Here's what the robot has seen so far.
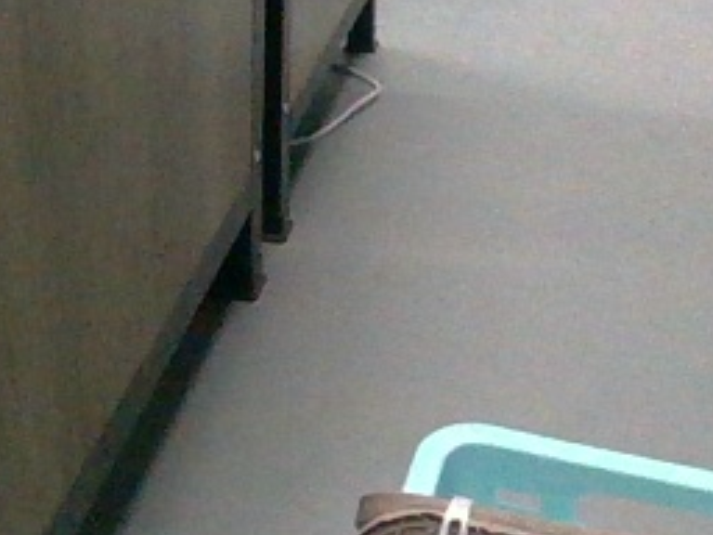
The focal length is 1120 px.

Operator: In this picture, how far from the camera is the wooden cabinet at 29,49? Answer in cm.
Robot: 54.7 centimeters
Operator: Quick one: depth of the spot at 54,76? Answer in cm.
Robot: 58.3 centimeters
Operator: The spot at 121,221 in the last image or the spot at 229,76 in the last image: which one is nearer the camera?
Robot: the spot at 121,221 in the last image
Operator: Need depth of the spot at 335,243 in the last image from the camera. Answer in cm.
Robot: 121.0 centimeters
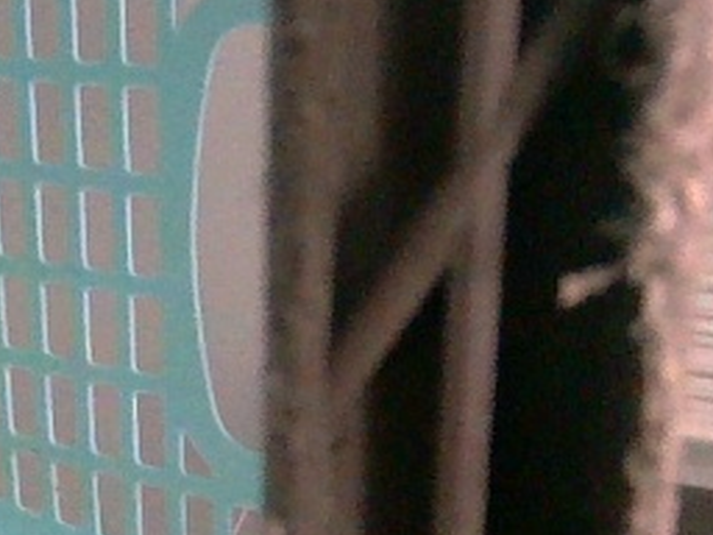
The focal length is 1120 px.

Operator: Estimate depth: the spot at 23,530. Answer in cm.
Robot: 31.7 centimeters
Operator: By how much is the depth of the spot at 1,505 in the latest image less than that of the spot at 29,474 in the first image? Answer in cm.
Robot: 28.0 centimeters
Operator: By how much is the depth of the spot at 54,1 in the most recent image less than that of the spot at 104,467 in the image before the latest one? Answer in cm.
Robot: 46.5 centimeters
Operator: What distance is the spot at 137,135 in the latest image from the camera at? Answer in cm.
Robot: 26.8 centimeters
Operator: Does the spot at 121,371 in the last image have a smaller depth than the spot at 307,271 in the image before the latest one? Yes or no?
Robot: yes
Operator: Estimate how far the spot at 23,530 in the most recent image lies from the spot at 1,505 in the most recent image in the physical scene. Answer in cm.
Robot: 1.1 centimeters
